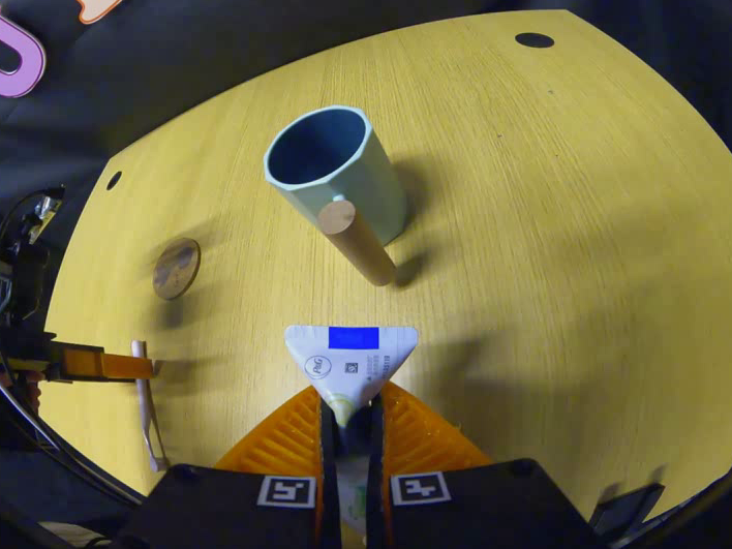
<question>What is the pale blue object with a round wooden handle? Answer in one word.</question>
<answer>Mug</answer>
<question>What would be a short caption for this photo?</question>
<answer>Robot gripper holding a white tube</answer>
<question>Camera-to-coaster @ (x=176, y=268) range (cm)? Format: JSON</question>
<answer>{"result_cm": 34.2}</answer>
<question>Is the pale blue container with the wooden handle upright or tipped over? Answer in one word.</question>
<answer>Upright</answer>
